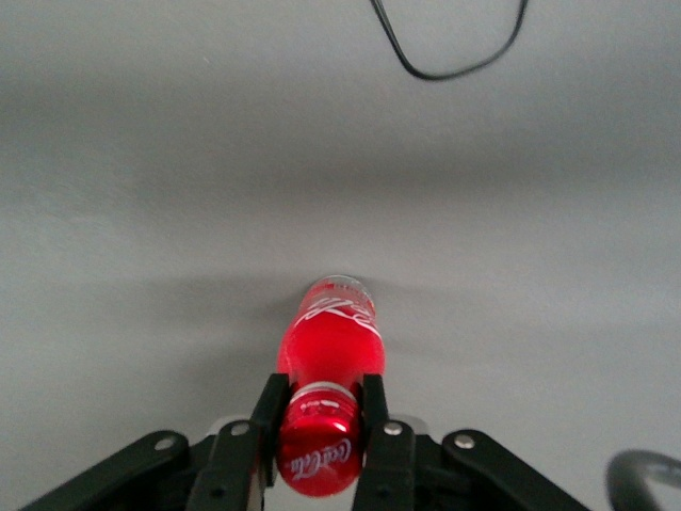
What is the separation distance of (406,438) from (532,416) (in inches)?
10.18

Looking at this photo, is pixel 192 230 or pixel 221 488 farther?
pixel 192 230

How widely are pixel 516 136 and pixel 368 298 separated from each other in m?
0.158

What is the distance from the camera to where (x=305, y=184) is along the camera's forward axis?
11.53 inches

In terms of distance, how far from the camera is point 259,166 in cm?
29.1

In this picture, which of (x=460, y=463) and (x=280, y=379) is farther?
(x=280, y=379)

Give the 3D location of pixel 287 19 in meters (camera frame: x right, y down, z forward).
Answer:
(-0.037, -0.163, 0.283)

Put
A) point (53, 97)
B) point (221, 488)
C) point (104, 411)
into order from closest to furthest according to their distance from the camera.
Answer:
1. point (221, 488)
2. point (53, 97)
3. point (104, 411)

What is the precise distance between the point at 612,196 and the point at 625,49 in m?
0.104

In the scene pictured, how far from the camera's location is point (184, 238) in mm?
295

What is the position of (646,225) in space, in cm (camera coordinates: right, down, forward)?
(22.8, -2.2, 30.0)

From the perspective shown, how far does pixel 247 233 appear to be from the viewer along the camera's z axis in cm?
29.5

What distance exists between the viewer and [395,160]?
11.52 inches

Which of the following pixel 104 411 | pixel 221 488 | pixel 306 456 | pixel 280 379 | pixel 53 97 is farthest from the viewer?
pixel 104 411

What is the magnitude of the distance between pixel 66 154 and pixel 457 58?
0.929 ft

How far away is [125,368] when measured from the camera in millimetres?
303

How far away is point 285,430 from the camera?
120mm

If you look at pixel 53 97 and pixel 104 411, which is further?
pixel 104 411

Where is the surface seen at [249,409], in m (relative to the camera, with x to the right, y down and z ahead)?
(-0.068, 0.115, 0.307)

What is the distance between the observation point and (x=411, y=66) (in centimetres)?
28.6

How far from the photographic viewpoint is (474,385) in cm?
30.8

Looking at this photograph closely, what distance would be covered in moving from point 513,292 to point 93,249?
1.008 feet

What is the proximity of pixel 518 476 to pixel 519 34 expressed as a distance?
29.8cm
